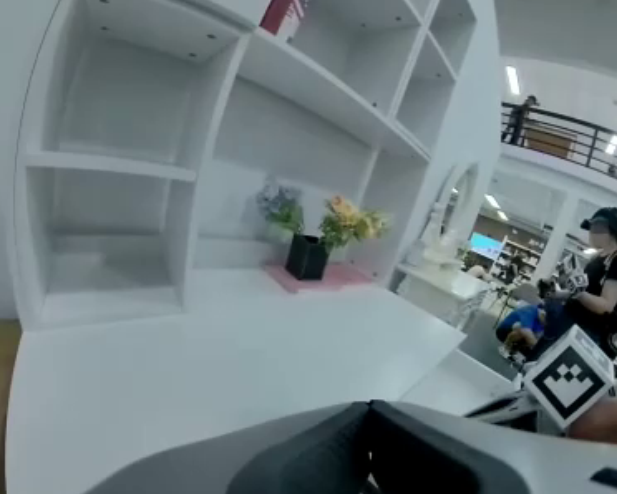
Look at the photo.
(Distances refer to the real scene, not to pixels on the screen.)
How far is the spot at pixel x=574, y=110 located from the spot at pixel x=513, y=324? roughly 4.18 m
In terms of depth, which comes first from the camera: the spot at pixel x=473, y=131 or the spot at pixel x=145, y=222? the spot at pixel x=145, y=222
If you measured from the camera, how much farther would the spot at pixel x=574, y=110 be than the spot at pixel x=538, y=319? roughly 0.75 m
The spot at pixel x=291, y=345 or the spot at pixel x=161, y=420, which one's closer? the spot at pixel x=161, y=420
How far into the scene is the spot at pixel x=513, y=324, counting from the camera? roughly 2.13 m
